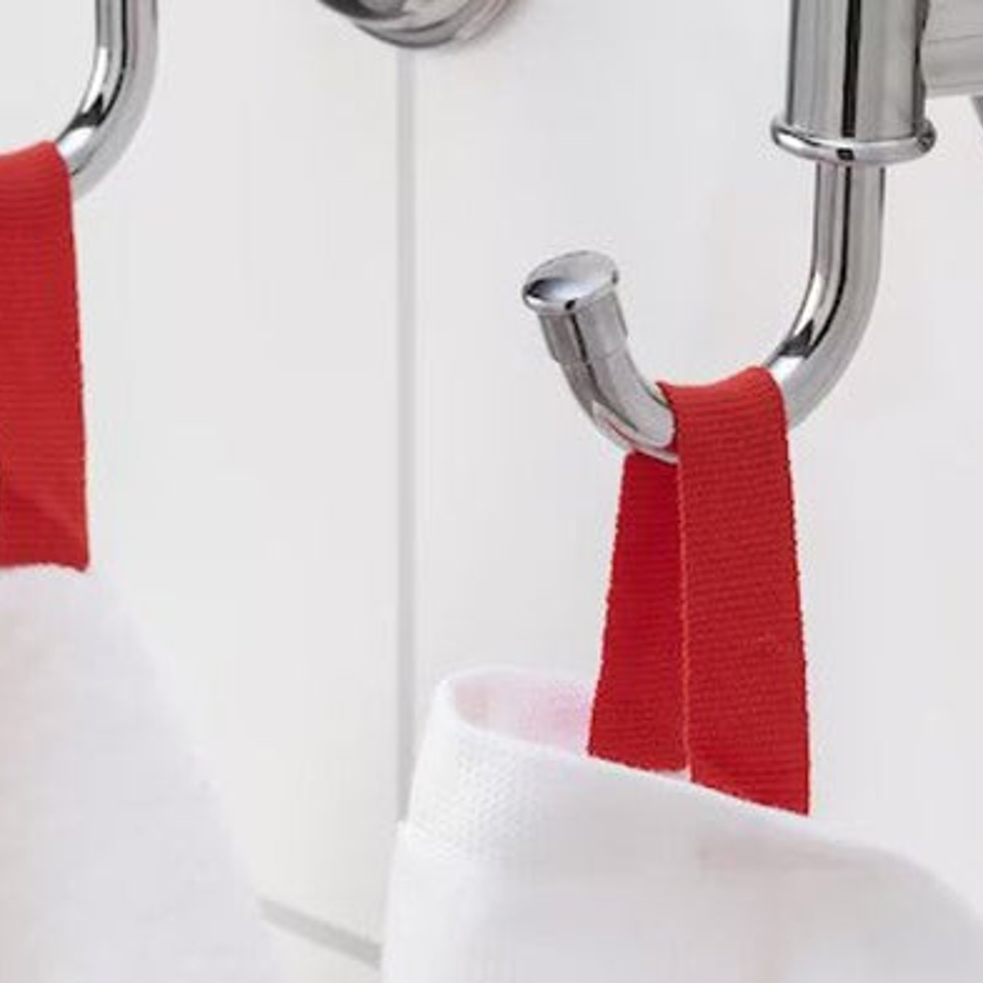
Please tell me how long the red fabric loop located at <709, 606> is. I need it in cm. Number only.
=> 4.9
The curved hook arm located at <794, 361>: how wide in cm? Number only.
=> 4.2
